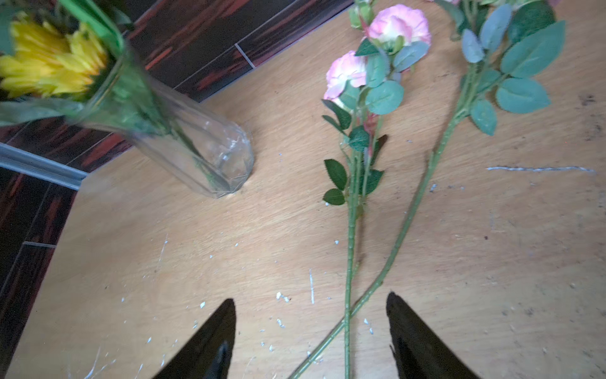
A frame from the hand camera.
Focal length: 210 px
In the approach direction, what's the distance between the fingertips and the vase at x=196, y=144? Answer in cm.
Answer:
roughly 20.2 cm
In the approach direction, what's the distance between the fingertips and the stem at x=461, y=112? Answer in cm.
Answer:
roughly 15.4 cm
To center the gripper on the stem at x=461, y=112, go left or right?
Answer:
right
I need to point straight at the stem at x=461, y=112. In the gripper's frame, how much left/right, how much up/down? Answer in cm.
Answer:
14.9 cm right, then 5.7 cm up
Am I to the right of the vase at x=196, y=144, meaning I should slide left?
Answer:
yes
